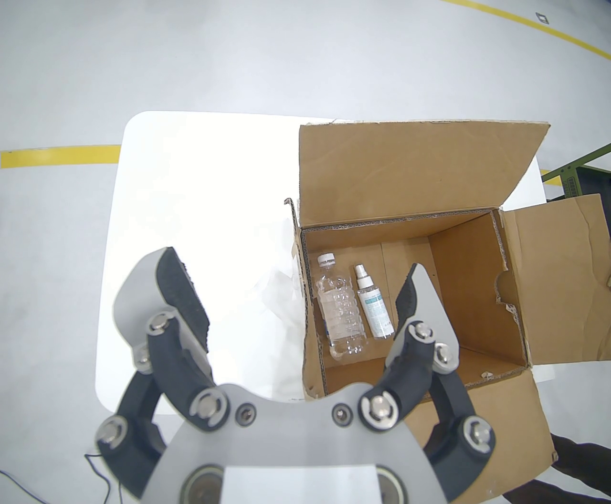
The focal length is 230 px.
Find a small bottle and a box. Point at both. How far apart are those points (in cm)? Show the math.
Small bottle: pixel (370, 296), depth ≈ 41.6 cm
Box: pixel (389, 196), depth ≈ 28.2 cm
Offset across the image ≈ 15.0 cm
Depth offset = 41.6 - 28.2 = 13.4 cm
Distance = sqrt(offset across the image^2 + depth offset^2) = sqrt(15.0^2 + 13.4^2) = 20.1 cm
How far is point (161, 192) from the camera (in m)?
0.445
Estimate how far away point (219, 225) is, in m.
0.447
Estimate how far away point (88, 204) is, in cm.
102.1
